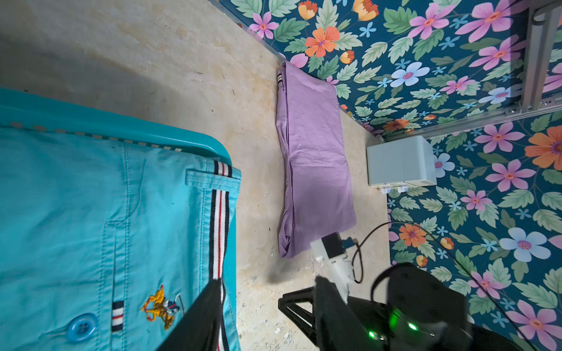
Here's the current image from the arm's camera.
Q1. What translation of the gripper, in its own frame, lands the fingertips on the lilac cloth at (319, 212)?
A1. 107 mm to the right, 195 mm down, 316 mm forward

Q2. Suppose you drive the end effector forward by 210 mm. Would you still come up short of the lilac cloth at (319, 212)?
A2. yes

